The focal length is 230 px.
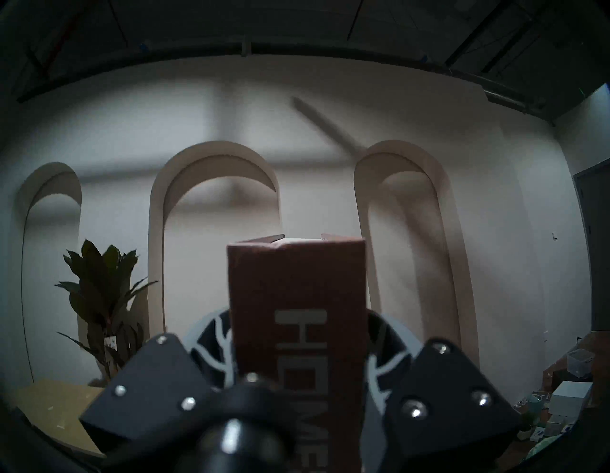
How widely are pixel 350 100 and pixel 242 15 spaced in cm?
241.1

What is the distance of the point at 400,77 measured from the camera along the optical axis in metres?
1.815

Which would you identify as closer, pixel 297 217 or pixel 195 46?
pixel 297 217

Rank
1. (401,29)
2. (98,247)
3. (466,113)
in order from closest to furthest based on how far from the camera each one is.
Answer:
(98,247) < (466,113) < (401,29)

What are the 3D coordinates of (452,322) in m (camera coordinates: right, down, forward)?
(1.137, 0.654, 1.611)

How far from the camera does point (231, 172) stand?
1.630 meters

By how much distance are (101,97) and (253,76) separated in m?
1.201

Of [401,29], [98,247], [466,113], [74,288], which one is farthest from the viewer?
[401,29]

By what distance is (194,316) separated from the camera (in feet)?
4.638

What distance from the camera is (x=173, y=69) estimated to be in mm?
1551

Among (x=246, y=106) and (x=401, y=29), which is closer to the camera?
(x=246, y=106)

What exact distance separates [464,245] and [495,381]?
40.96 inches

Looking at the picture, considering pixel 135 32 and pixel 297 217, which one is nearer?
pixel 297 217

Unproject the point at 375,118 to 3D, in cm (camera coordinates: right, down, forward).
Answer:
(55.7, -88.1, 167.3)

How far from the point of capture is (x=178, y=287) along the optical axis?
4.713ft

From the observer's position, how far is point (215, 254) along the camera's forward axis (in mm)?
1504

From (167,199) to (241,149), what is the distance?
0.618 m

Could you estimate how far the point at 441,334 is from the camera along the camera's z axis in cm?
158.3

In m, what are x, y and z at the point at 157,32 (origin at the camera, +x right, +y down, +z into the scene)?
(-1.974, -2.797, 2.511)

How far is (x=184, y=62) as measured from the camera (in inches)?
62.12

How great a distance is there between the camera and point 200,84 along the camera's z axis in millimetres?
1547

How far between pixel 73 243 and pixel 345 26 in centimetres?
421.9

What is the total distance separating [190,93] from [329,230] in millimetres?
1383
